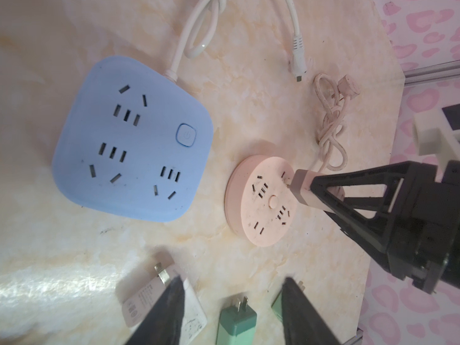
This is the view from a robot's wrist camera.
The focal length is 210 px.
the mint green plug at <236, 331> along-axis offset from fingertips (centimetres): 6.8
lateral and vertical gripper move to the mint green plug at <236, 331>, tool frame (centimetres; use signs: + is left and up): [-0.4, -16.5]
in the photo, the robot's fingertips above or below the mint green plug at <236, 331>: above
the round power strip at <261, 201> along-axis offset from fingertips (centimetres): 12.9
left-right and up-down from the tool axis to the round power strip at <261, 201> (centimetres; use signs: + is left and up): [-3.2, -4.4]
